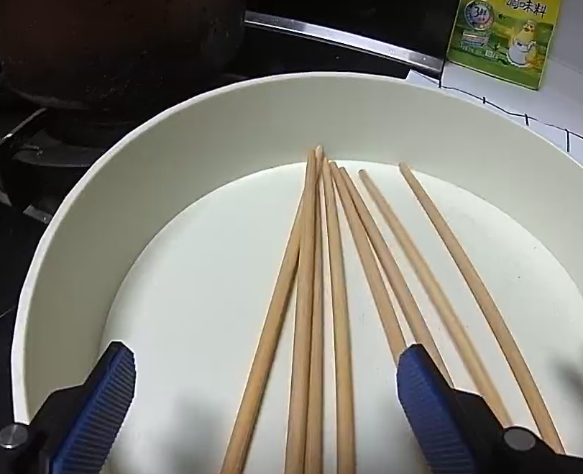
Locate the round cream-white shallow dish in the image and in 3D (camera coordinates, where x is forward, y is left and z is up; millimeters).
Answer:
(65,249), at (148, 83, -5)

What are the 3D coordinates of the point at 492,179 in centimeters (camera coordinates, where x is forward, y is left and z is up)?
(25.3, -12.5, 3.5)

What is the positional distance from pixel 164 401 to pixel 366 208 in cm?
14.4

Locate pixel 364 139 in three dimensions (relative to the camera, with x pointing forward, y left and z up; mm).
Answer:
(261, -45, 59)

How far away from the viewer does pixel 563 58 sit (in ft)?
1.46

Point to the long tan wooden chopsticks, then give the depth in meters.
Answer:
[304,328], 0.186 meters

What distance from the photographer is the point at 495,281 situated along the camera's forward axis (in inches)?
8.73

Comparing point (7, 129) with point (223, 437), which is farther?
point (7, 129)

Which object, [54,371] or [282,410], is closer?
[54,371]

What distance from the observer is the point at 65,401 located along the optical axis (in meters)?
0.08

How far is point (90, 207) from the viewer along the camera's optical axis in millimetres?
163

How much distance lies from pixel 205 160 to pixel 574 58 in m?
0.49

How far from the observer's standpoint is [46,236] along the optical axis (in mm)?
139

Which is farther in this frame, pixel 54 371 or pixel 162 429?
pixel 162 429

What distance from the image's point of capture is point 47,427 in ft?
0.24

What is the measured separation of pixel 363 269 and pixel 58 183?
0.596 ft

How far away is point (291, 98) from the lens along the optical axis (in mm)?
235

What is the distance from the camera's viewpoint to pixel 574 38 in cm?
42.3
